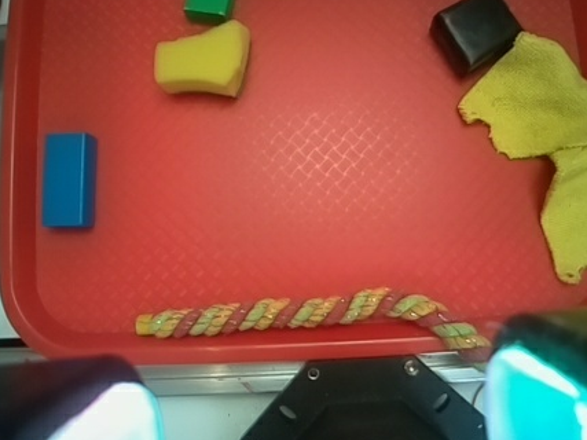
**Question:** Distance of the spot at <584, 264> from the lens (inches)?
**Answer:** About 11.4 in.

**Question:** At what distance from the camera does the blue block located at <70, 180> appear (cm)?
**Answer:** Maybe 30.4 cm.

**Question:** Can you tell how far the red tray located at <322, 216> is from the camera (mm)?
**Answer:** The red tray located at <322, 216> sits about 305 mm away.

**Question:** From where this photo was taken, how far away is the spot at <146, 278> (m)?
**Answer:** Its depth is about 0.306 m.

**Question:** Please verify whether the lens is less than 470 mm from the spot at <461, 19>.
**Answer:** yep

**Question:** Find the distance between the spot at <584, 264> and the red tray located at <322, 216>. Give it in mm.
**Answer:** It comes to 182 mm.

